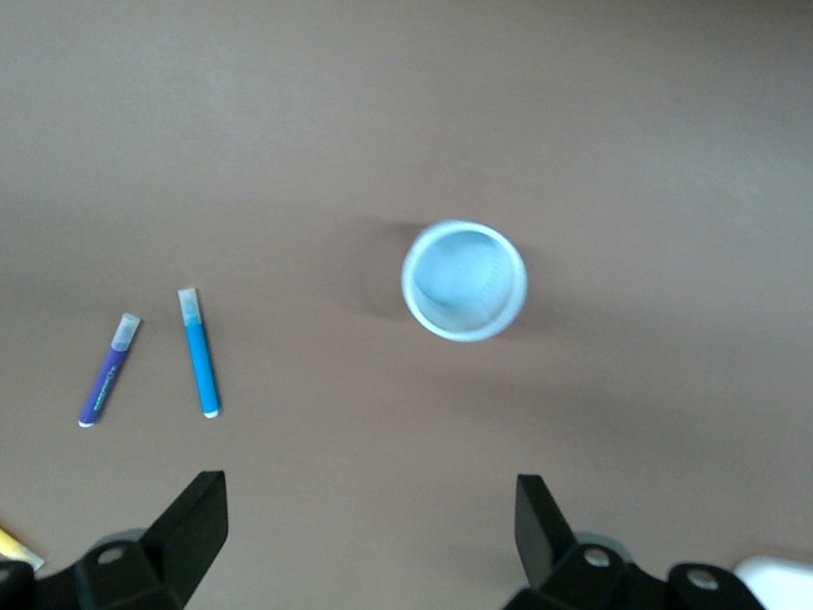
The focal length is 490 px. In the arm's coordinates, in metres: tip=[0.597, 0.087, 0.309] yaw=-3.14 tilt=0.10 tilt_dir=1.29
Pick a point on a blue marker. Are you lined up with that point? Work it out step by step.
Blue marker: pixel (196, 336)
Where the gripper would land: (404, 299)
Error right in the picture: about -0.202 m
Error up in the picture: about -0.034 m
Picture right, in the arm's axes = (cos(yaw), sin(yaw)) = (cos(-3.14), sin(-3.14)) = (-1.000, -0.002)
Picture up, in the arm's axes = (-sin(yaw), cos(yaw)) = (0.002, -1.000)
Move = error right * picture right + error up * picture up = -0.202 * (-1.000, -0.002) + (-0.034) * (0.002, -1.000) = (0.202, 0.034) m
Target = tip + move = (0.597, 0.087) + (0.202, 0.034) = (0.799, 0.121) m
Length of the move = sqrt(0.202^2 + 0.034^2) = 0.205 m
Lined up (within 0.02 m)? 0.205 >= 0.02, so no
